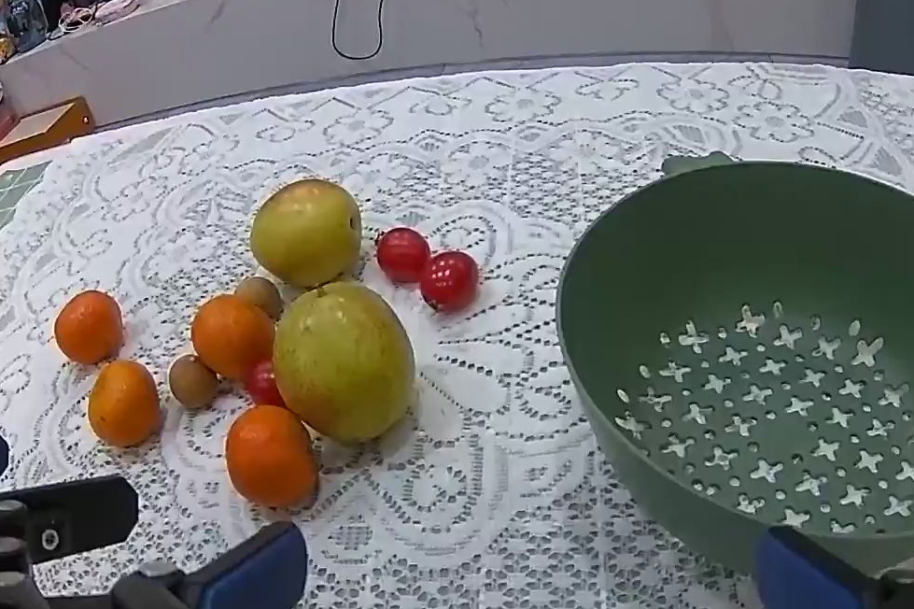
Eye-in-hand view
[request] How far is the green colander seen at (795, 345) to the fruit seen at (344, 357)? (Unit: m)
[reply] 0.22 m.
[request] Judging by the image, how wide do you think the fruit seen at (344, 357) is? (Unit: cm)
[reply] 6 cm.
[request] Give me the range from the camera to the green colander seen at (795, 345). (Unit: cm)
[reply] 34 cm.
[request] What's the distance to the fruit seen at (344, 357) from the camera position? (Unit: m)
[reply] 0.29 m.
